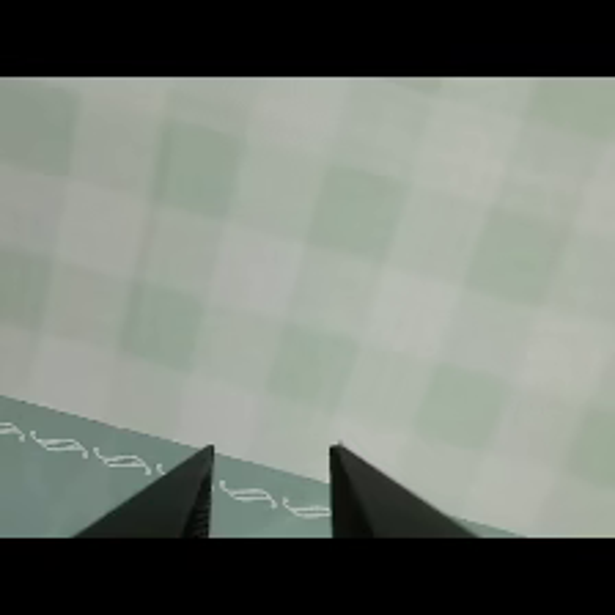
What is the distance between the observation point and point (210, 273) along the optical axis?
323mm

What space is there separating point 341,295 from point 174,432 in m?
0.121

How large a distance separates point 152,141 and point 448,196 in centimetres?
14.6

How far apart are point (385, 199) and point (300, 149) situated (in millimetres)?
48

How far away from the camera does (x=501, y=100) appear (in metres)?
0.293

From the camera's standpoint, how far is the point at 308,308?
0.326 meters

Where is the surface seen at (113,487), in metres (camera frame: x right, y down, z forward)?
(-0.088, 0.084, 0.362)

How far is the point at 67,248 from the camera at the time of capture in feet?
1.064

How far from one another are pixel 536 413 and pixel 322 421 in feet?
0.372

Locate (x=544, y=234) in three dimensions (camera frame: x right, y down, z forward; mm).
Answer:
(136, -52, 307)

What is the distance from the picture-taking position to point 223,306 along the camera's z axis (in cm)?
32.8

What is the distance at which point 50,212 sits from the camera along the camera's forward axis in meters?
0.319

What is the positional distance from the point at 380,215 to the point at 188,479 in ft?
0.624

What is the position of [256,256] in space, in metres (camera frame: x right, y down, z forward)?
(-0.005, -0.043, 0.319)

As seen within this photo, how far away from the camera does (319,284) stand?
0.321m

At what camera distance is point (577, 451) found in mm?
340

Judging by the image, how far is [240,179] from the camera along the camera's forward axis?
30.8 centimetres

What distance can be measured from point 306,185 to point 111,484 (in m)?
0.200
